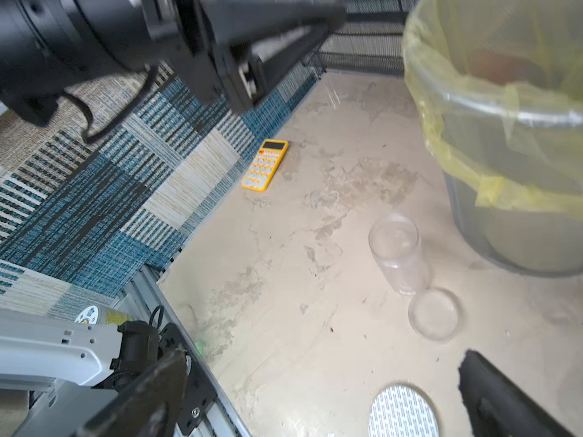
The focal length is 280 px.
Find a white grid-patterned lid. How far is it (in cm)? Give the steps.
Location: (403, 424)
Edge pixels: (368, 423), (438, 423)
Size in the image = 438 - 368 = 70 px
Actual size: about 8.3 cm
Distance = focal length * actual size / size in the image = 280 * 8.3 / 70 = 33.2 cm
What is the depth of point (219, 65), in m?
0.152
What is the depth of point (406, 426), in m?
0.340
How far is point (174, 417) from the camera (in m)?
0.089
